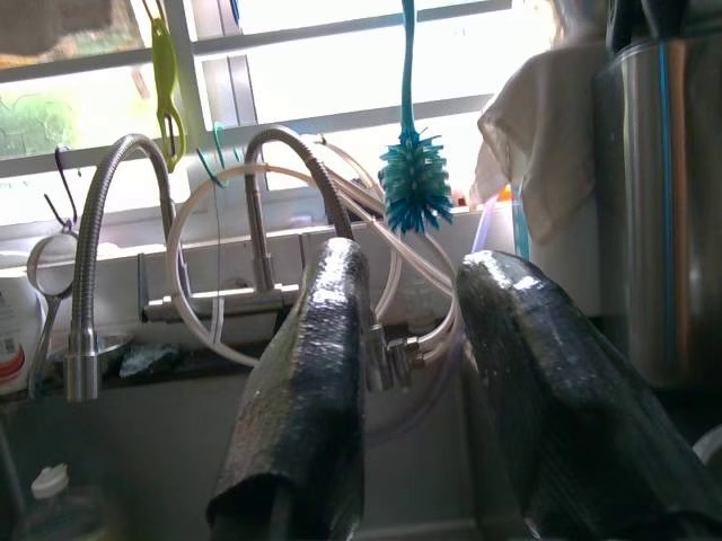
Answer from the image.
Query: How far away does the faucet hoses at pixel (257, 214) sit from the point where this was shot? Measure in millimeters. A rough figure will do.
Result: 487 millimeters
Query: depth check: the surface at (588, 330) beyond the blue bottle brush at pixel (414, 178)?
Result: no
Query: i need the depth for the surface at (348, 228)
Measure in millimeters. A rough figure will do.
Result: 370 millimeters
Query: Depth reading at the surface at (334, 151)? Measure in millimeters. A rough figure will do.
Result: 511 millimeters
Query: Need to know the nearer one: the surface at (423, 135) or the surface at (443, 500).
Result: the surface at (423, 135)
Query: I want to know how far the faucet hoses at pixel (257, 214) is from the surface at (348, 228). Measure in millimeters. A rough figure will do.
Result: 156 millimeters
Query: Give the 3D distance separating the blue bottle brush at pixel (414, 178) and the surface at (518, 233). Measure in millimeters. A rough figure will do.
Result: 161 millimeters
